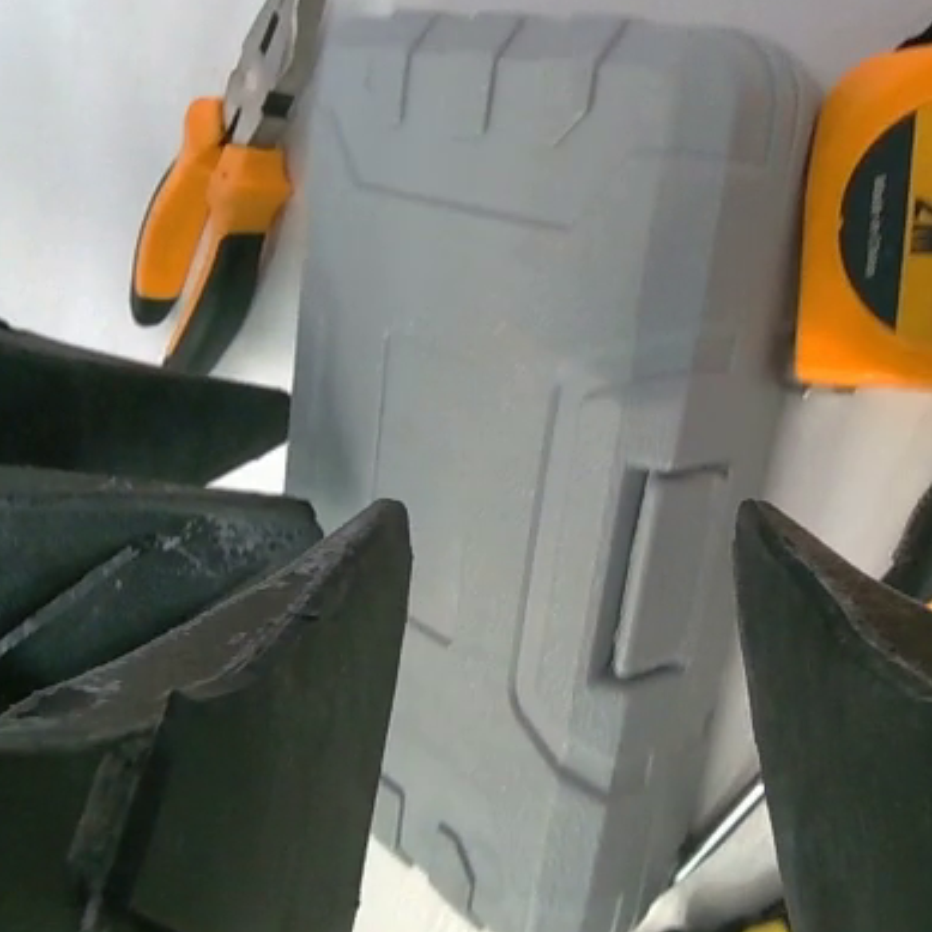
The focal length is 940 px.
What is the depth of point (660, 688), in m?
0.187
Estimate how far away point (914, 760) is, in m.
0.071
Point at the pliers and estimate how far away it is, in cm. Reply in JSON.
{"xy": [214, 209], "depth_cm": 30.2}
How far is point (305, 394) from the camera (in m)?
0.229
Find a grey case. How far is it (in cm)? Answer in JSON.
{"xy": [554, 207], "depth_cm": 17.3}
